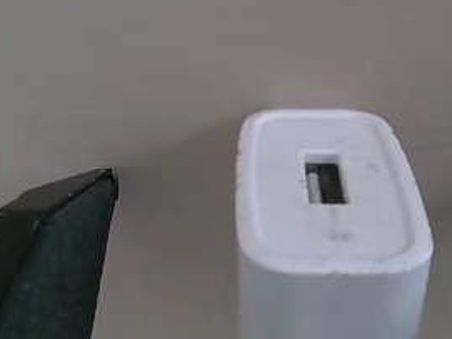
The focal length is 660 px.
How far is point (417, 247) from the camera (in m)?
0.08
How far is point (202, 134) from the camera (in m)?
0.11
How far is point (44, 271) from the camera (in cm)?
7.4
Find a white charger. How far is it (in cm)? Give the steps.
Pixel: (332, 303)
Edges: (239, 313), (421, 313)
Span in the image = 421 − 239 = 182 px
Real span ≈ 2.3 cm
Depth = focal length × real span / span in the image = 660 × 2.3 / 182 = 8.3 cm
